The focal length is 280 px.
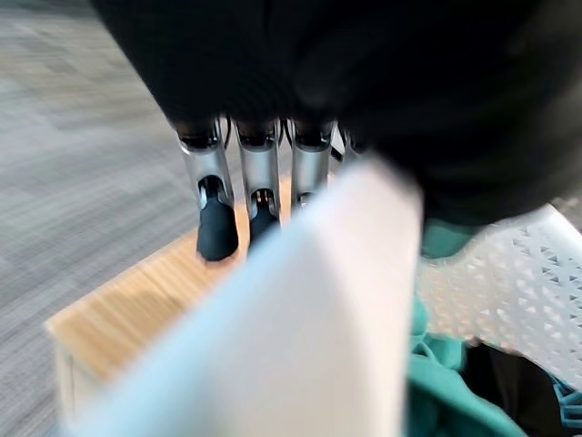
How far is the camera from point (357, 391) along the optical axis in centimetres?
5.3

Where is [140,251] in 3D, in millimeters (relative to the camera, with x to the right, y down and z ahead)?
(-348, 34, 637)

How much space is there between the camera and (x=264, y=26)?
0.144 ft

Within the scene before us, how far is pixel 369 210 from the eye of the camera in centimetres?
6.2

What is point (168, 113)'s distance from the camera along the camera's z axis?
0.070 m

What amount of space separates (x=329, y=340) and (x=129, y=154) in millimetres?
891

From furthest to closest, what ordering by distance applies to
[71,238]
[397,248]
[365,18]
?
1. [71,238]
2. [397,248]
3. [365,18]

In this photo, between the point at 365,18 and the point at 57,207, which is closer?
the point at 365,18

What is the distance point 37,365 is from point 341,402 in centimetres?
57.9

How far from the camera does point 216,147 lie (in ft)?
0.358

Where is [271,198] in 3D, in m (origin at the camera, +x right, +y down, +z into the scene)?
(-0.012, -0.018, 0.132)

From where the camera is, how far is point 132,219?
2.206 ft

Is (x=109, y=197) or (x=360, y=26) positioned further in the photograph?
(x=109, y=197)

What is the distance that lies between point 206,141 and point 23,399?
1.767 ft

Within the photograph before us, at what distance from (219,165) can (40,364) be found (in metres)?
0.533

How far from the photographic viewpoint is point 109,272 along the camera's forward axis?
22.70 inches

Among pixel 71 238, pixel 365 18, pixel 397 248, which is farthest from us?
pixel 71 238

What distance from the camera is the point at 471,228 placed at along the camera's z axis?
3.04 inches

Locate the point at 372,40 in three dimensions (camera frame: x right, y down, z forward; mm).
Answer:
(12, -30, 44)

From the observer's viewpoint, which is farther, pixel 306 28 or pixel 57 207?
pixel 57 207

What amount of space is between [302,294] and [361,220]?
2.0 cm

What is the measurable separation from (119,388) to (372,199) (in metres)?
0.060

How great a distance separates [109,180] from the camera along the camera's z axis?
2.306ft
